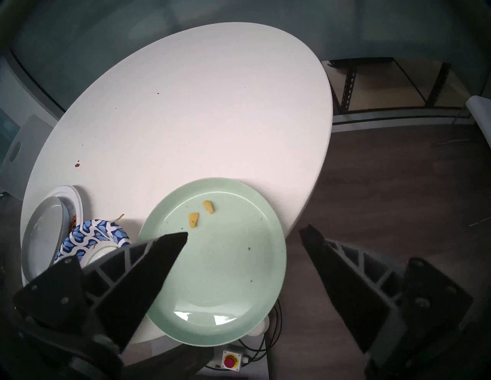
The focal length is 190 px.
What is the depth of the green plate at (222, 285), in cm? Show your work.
Real size ≈ 18.2 cm
Edge pixels: (204, 179), (223, 343)
Apparent size = √((223 − 204)² + (343 − 179)²) = 165 px
Depth = focal length × real size ÷ apparent size = 190 × 18.2 ÷ 165 = 21.0 cm
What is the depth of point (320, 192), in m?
0.957
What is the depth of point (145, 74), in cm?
49.3
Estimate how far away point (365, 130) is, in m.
1.049
